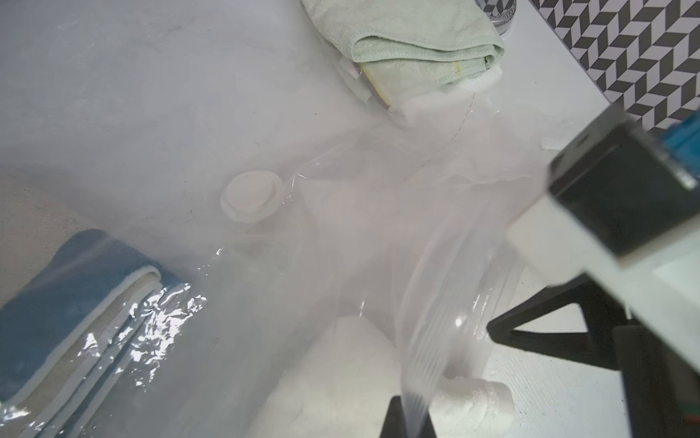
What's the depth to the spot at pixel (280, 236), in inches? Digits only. 11.1
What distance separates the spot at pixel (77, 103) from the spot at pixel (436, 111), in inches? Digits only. 14.7
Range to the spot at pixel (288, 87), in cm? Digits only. 34.5
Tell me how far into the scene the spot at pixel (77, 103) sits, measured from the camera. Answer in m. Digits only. 0.315
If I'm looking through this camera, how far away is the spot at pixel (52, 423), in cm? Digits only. 20.3
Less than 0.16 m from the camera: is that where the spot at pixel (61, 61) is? No
